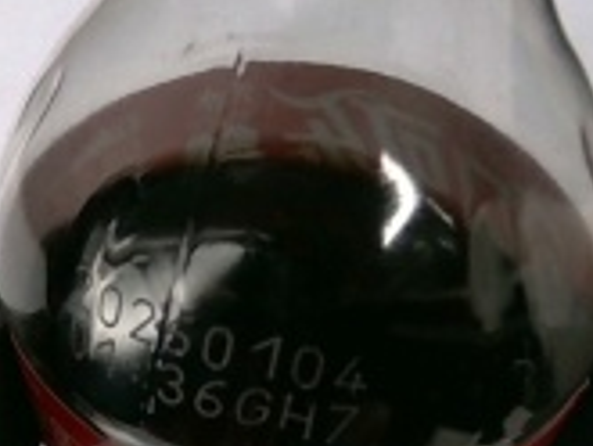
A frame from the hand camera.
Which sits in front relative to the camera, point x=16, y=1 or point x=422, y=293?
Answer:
Point x=422, y=293 is closer.
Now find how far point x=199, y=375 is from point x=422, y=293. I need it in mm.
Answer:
Close to 21 mm.
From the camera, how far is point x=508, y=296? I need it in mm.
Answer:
That's 72 mm.
